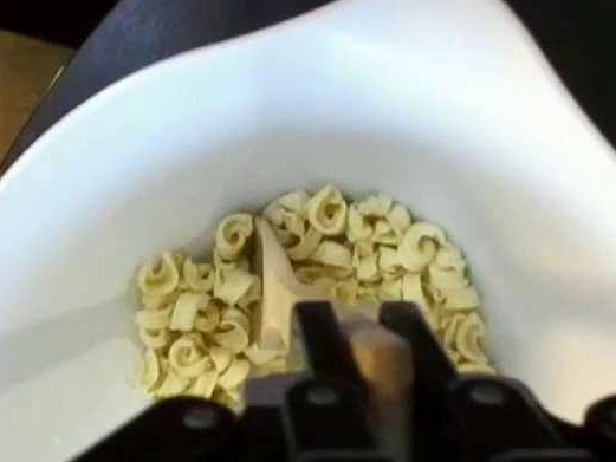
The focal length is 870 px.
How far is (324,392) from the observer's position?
4.94 inches

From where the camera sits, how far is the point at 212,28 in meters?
0.445

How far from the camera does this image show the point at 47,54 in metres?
1.276

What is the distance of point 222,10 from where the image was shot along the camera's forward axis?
0.443m

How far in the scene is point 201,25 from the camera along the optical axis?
0.446 metres

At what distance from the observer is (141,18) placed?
17.74 inches

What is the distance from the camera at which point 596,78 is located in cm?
42.2

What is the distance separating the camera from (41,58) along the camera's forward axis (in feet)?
4.191

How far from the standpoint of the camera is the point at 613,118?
1.387ft

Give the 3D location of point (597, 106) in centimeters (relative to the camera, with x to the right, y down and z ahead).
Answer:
(13.2, -5.6, 42.3)
